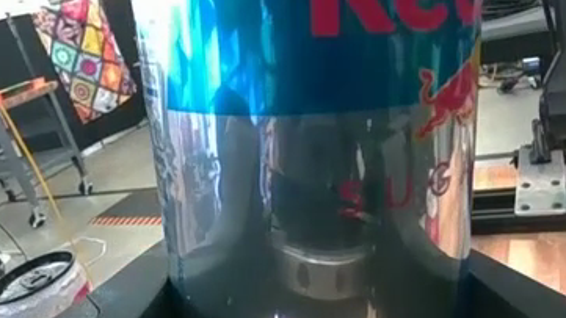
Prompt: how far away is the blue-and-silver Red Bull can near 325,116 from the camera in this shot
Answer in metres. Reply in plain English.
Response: Relative to the camera, the blue-and-silver Red Bull can near 325,116 sits at a depth of 0.065 metres.

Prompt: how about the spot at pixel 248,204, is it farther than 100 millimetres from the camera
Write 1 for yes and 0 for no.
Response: 0

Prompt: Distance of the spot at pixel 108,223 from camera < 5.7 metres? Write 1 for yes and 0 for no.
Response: 1

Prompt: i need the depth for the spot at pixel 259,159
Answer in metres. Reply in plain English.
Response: The spot at pixel 259,159 appears at a camera distance of 0.067 metres.

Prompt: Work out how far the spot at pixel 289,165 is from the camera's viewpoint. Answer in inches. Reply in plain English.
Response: The distance from the camera to the spot at pixel 289,165 is 2.6 inches.

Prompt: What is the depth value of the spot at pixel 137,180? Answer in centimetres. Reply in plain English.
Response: The spot at pixel 137,180 has a depth from the camera of 414.7 centimetres.

